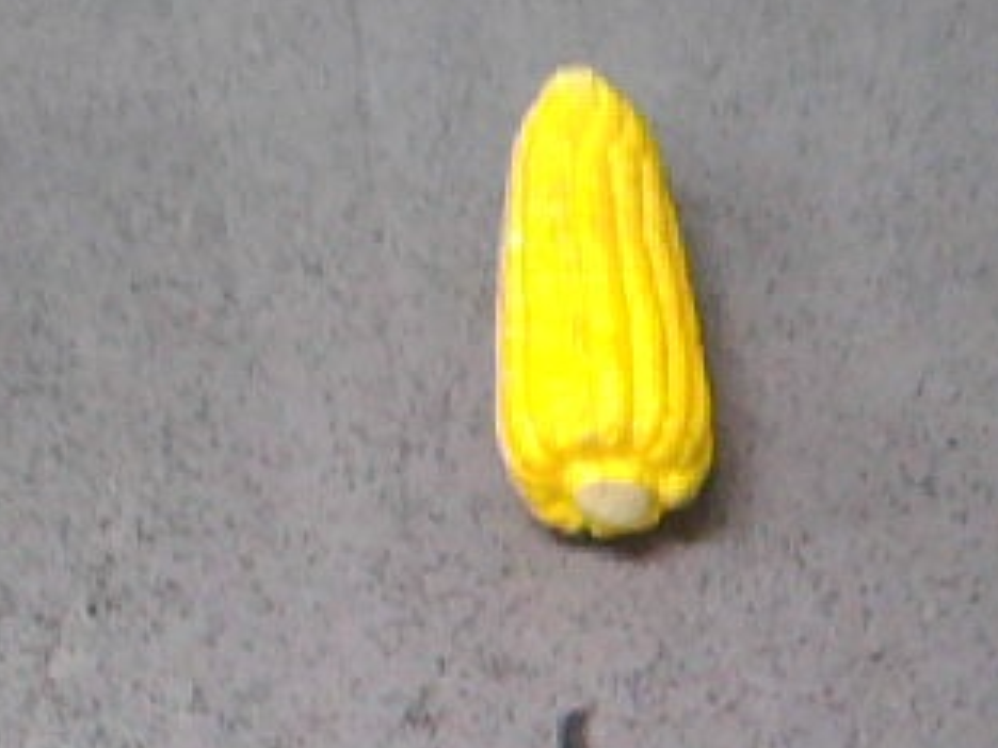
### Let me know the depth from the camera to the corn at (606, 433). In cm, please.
About 35.5 cm.

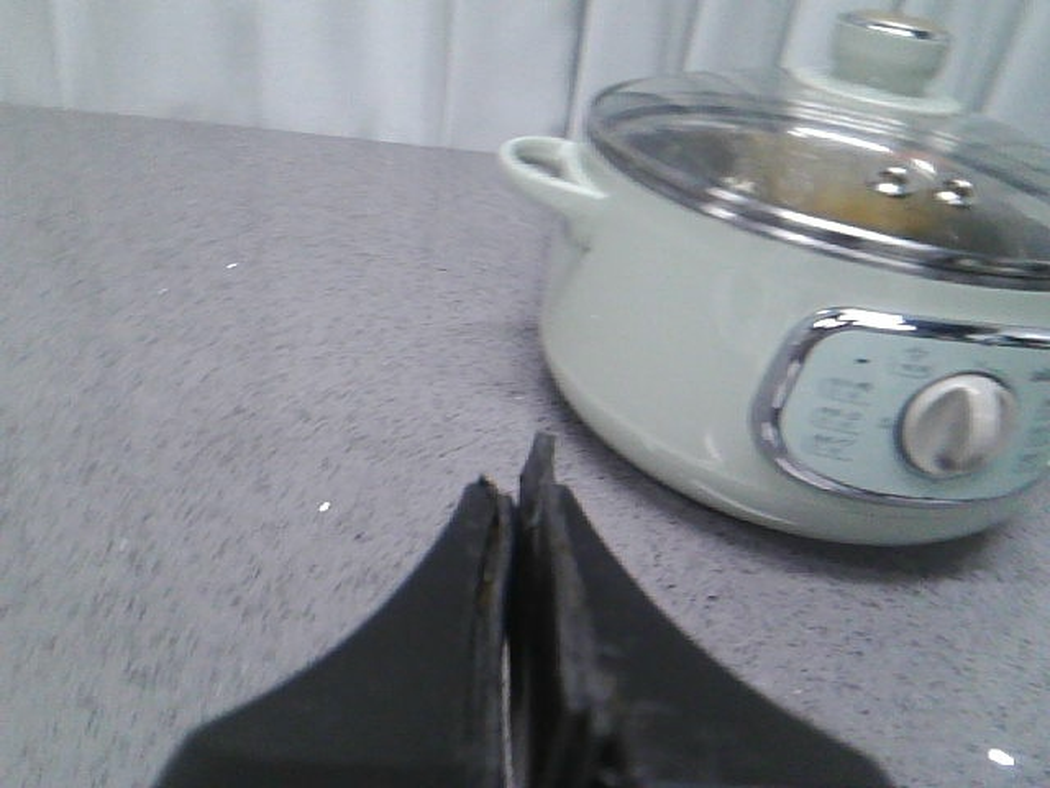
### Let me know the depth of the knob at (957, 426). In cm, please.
About 27.2 cm.

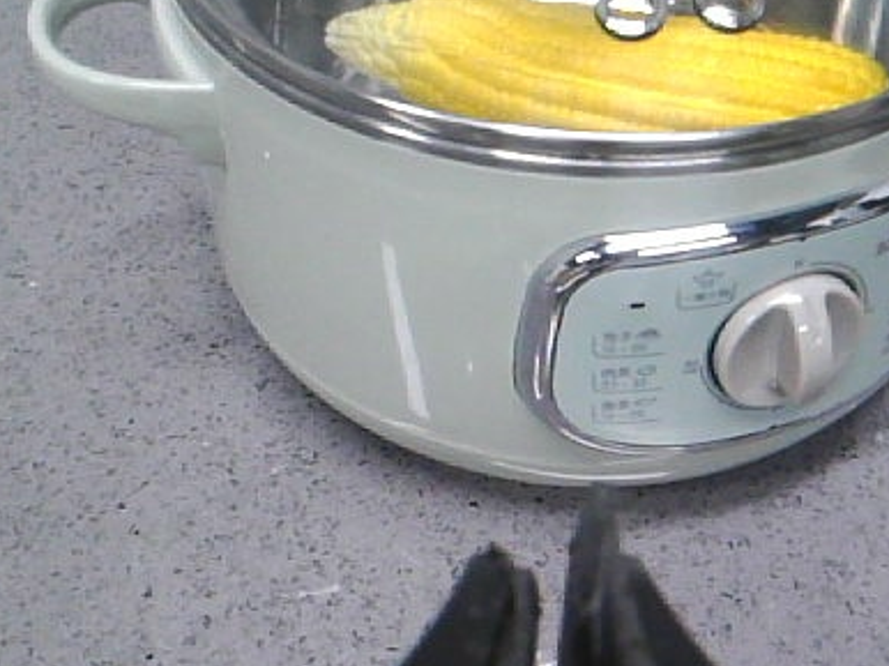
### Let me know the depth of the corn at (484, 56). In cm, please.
About 34.0 cm.

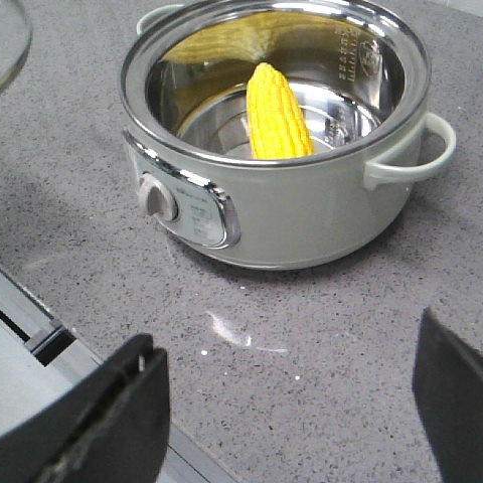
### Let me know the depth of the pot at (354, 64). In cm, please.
About 45.5 cm.

